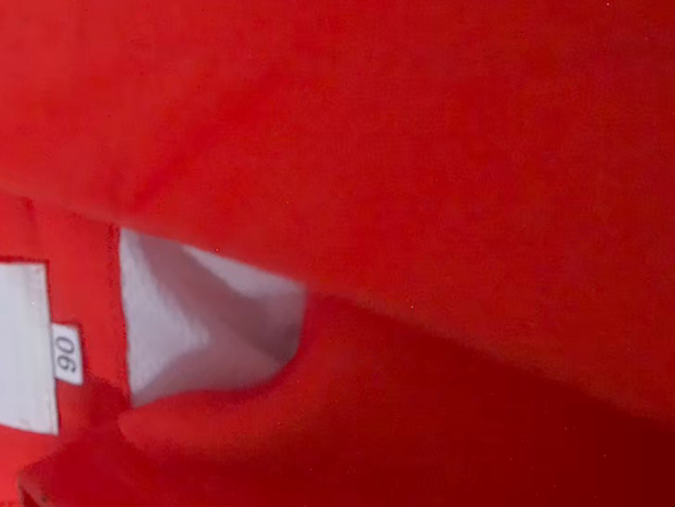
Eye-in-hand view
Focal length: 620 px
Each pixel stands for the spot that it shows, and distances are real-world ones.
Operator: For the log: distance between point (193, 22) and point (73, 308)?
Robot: 4.8 centimetres
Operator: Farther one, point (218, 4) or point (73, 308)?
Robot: point (73, 308)
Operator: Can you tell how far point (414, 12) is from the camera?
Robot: 7.2 centimetres
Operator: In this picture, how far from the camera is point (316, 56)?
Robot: 7.2 centimetres
